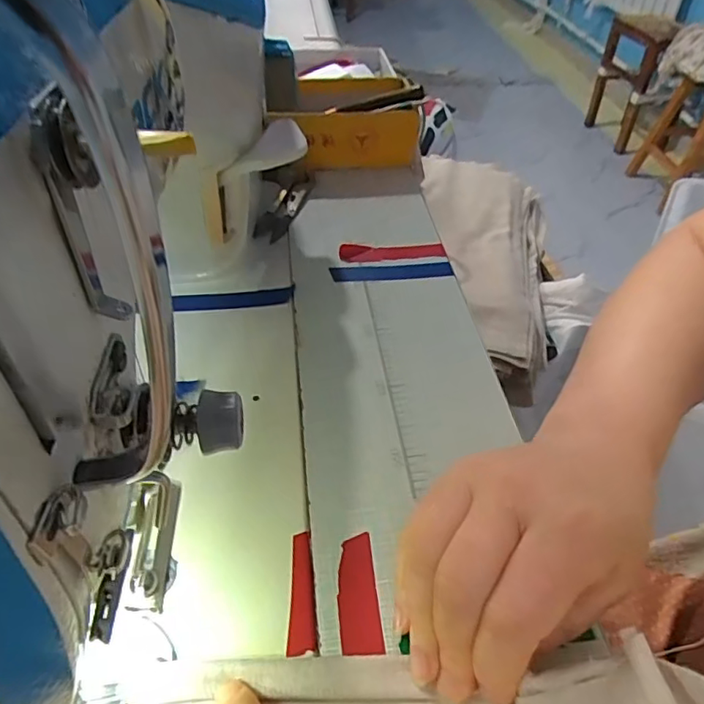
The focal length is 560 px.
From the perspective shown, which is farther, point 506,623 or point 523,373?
point 523,373

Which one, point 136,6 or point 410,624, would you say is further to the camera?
point 410,624

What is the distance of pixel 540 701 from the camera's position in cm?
19.2

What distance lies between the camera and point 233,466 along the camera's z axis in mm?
296

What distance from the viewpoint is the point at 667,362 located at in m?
0.298

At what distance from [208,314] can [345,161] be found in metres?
0.224

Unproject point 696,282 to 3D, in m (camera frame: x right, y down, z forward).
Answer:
(0.199, -0.040, 0.324)

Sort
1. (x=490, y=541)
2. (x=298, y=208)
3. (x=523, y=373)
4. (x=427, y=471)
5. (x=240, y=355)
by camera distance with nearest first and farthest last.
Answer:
1. (x=490, y=541)
2. (x=427, y=471)
3. (x=240, y=355)
4. (x=298, y=208)
5. (x=523, y=373)

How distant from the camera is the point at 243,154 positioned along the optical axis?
1.121ft

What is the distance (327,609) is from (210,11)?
25.9 cm

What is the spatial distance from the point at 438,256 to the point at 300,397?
0.169 metres

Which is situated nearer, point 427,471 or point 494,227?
point 427,471

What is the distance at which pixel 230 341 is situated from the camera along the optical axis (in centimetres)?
36.0

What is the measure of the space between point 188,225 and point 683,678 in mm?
338

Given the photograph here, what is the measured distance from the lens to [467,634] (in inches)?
7.89

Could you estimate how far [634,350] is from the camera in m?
0.307

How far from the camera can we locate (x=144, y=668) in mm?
218

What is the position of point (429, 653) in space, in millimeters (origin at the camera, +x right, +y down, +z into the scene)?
(30, 116, 215)

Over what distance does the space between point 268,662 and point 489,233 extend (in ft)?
2.128

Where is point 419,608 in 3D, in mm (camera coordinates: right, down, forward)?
(26, 100, 218)

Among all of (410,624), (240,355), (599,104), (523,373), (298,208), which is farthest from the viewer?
(599,104)

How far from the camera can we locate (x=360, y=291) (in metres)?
0.396

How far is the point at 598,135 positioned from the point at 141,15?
249.7 centimetres
